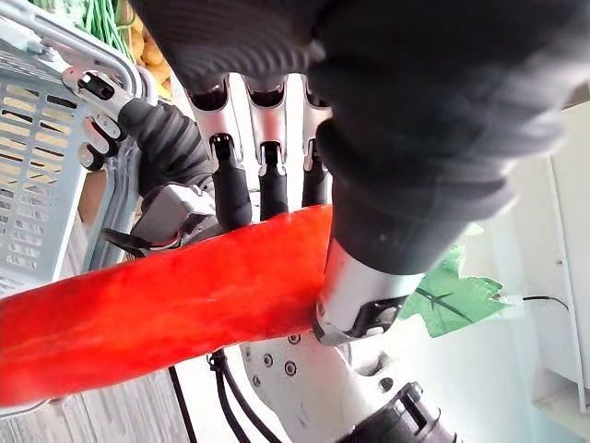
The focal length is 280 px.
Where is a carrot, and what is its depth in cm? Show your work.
Pixel: (166, 304)
Endpoints: (150, 254), (181, 360)
Span in the image = sqrt((181 - 150)**2 + (360 - 254)**2) = 110 px
Actual span ~ 4.1 cm
Distance from the camera = focal length * actual span / span in the image = 280 * 4.1 / 110 = 10.4 cm
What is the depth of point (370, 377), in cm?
10.7
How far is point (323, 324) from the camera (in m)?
0.104
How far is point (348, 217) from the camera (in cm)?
6.6
